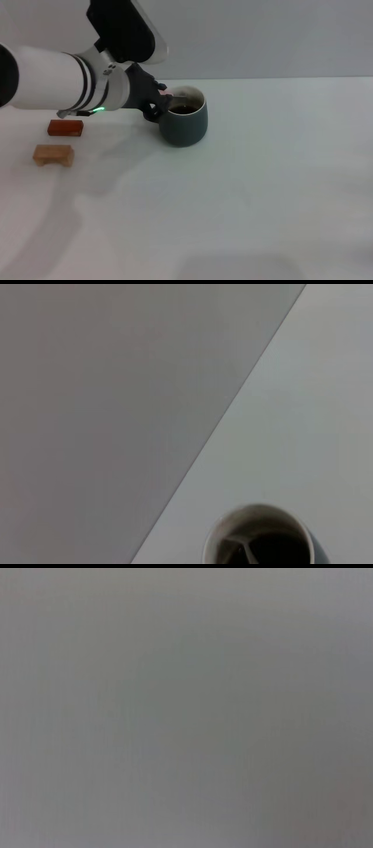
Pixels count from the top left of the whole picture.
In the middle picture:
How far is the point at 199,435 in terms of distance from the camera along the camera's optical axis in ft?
1.413

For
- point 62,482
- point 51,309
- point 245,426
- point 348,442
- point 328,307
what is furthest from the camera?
point 328,307

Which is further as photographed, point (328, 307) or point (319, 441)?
point (328, 307)

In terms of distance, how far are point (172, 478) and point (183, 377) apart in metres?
0.117

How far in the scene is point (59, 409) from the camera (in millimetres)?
280

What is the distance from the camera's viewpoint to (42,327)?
0.253 metres

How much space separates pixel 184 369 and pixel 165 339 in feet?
0.148

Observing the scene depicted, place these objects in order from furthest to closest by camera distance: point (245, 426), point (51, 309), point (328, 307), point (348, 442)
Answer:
point (328, 307) → point (245, 426) → point (348, 442) → point (51, 309)

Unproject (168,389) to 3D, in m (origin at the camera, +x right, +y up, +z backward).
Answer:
(-0.015, 0.038, -0.371)

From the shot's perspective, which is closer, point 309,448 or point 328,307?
point 309,448

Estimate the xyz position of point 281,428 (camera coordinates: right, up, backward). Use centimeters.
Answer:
(11.4, -0.3, -41.1)

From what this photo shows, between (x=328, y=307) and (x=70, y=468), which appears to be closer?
(x=70, y=468)

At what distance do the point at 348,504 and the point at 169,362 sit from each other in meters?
0.216

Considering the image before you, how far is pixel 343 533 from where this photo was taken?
312 mm

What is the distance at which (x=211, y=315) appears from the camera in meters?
0.397

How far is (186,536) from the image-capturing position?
1.233 feet

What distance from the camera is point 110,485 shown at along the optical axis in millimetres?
341

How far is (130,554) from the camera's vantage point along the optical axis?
0.385 metres

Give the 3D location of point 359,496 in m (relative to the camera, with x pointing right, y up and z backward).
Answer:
(0.161, -0.065, -0.327)

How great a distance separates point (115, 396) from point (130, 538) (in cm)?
15.7

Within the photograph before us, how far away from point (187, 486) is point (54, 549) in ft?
0.526

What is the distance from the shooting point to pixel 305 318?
520 millimetres

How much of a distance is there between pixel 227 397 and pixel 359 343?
176 mm
